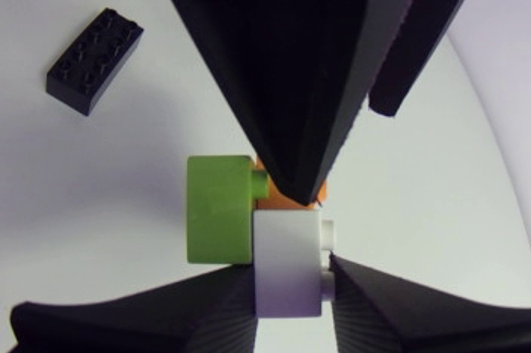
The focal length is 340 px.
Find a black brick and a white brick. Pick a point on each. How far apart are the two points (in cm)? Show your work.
Black brick: pixel (95, 61), depth ~ 15.6 cm
White brick: pixel (287, 267), depth ~ 11.0 cm
Difference in the image plane ~ 14.2 cm
Depth difference = 15.6 - 11.0 = 4.6 cm
Total distance = sqrt(difference in the image plane**2 + depth difference**2) = sqrt(14.2**2 + 4.6**2) = 14.9 cm
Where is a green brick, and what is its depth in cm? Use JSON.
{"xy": [216, 205], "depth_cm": 11.2}
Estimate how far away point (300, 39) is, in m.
0.060
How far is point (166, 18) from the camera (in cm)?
22.0
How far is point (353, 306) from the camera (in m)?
0.082
